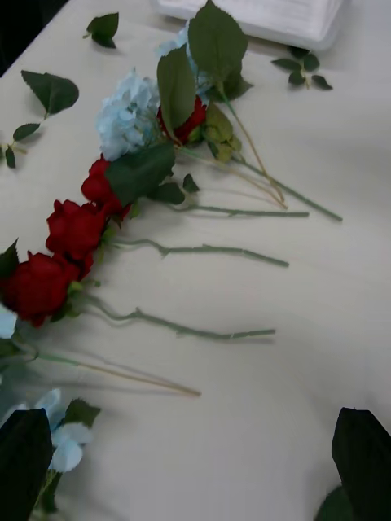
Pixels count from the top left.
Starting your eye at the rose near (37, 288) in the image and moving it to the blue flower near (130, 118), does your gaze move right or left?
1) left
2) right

2

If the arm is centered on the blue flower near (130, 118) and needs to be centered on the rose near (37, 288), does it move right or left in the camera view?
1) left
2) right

1

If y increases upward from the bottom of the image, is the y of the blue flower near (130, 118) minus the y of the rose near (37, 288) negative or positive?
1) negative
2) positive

2

